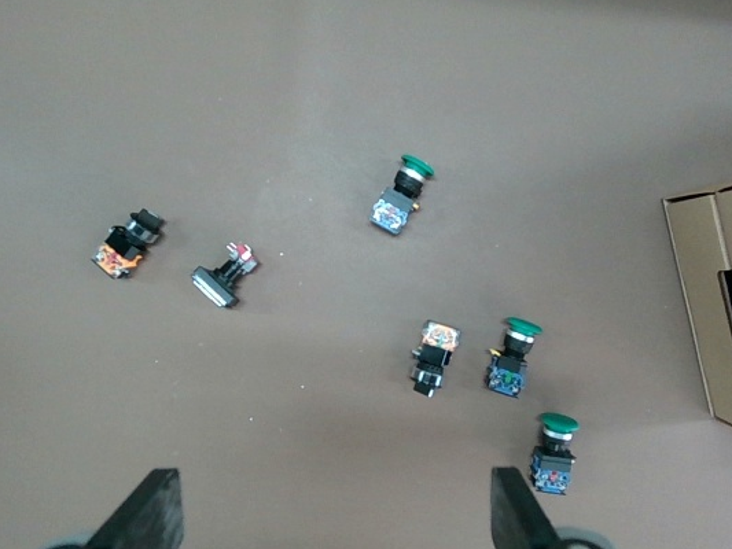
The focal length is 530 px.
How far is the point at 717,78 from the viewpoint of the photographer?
548 millimetres

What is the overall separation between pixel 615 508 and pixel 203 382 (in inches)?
18.39

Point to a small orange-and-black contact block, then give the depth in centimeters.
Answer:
(433, 354), 54.7 centimeters

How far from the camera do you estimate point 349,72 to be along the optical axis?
564 millimetres

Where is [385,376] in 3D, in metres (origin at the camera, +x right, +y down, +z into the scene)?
(0.021, 0.110, 0.567)

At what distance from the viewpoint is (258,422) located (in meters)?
0.574

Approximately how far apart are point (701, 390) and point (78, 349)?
0.674 meters

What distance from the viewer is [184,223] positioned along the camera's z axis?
0.573 metres

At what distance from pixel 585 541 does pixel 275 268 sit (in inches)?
19.28

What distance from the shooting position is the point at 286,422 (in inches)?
22.54

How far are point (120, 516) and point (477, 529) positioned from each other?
1.730 feet

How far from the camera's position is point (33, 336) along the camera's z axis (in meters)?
0.582

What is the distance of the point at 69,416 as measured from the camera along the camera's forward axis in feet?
1.911

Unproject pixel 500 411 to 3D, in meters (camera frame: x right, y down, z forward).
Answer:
(0.144, 0.147, 0.563)

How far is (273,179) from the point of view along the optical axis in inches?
22.39
